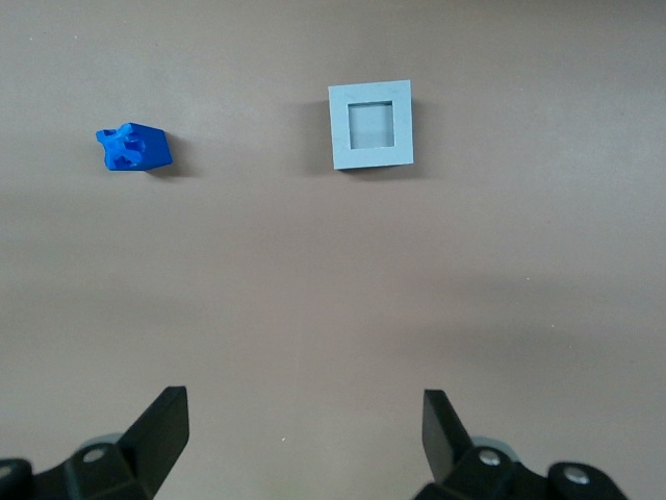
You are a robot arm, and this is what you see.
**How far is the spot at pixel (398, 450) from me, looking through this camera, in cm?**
Estimated at 60.3 centimeters.

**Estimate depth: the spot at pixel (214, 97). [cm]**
52.3 centimeters, roughly.

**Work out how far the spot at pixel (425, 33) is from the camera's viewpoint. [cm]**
50.0 centimeters from the camera.

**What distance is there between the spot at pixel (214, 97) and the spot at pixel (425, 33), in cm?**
That's roughly 28.1 centimeters.

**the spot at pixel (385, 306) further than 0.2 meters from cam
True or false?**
True.

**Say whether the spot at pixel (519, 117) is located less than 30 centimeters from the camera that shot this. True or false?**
False.

